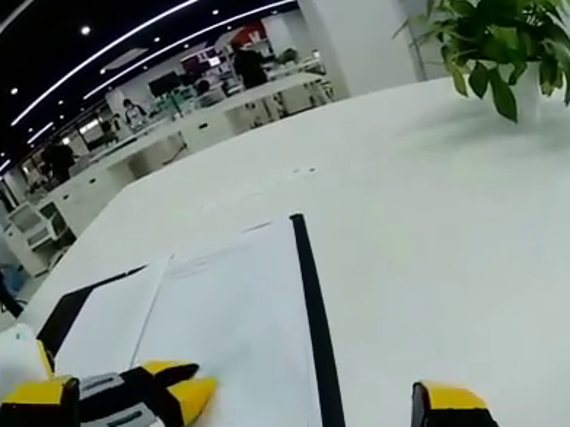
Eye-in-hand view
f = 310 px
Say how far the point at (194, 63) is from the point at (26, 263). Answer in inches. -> About 155.5 inches.
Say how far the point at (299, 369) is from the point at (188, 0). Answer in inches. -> About 214.8 inches.
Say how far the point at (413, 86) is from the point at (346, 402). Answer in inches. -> About 42.2 inches.
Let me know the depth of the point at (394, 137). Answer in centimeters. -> It's about 58.7 centimeters away.
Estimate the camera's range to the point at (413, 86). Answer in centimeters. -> Depth: 97.3 centimeters.
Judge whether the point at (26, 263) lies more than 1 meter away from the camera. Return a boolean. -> true
